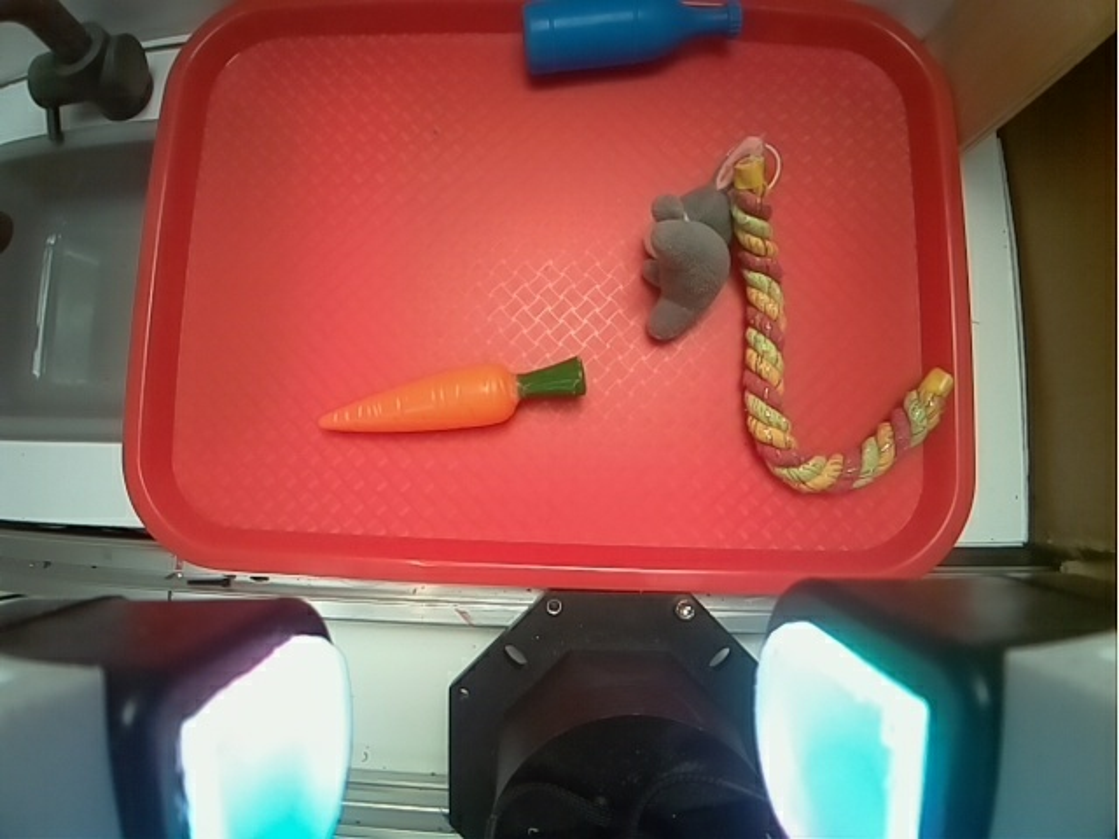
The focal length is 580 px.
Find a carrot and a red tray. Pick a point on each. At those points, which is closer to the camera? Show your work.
Carrot: pixel (450, 399), depth ≈ 26.7 cm
Red tray: pixel (350, 212), depth ≈ 29.4 cm
Compare the depths: 26.7 < 29.4
Closer to the camera: carrot
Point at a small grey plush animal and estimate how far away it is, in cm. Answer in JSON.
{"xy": [686, 264], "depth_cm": 24.3}
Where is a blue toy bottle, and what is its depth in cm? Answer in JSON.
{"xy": [623, 32], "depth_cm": 26.9}
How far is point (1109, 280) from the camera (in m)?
0.238
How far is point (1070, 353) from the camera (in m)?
0.265
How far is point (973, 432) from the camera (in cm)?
26.9
